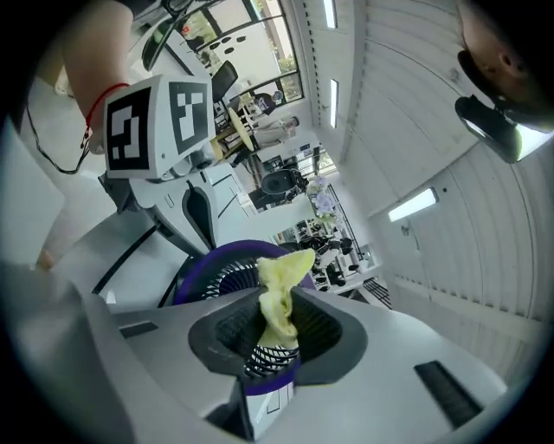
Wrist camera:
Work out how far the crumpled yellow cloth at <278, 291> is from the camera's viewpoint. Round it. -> 4 inches
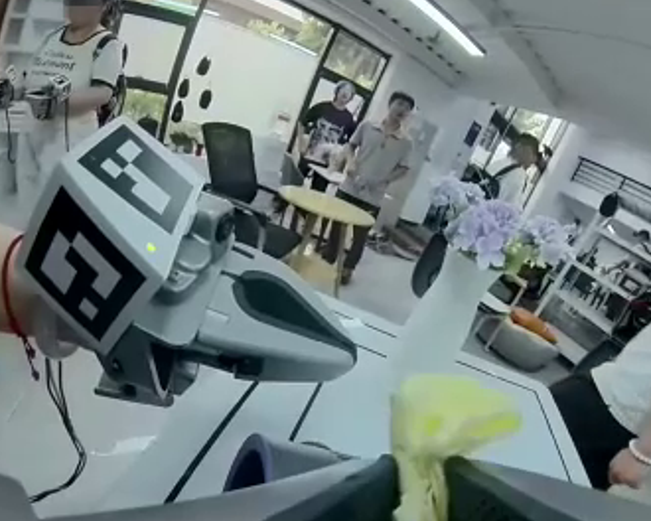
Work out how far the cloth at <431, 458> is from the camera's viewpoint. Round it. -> 3 inches
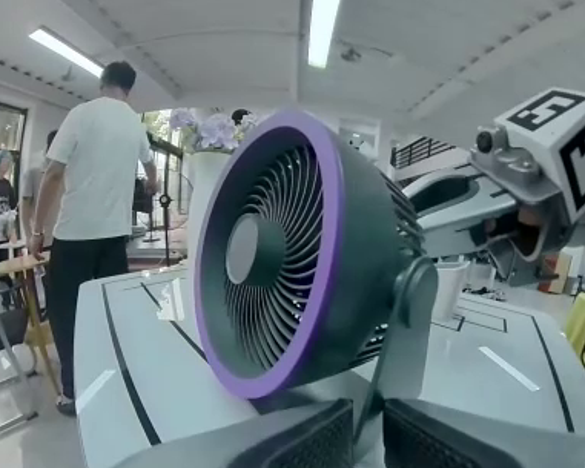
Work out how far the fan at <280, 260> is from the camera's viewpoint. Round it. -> 5 inches
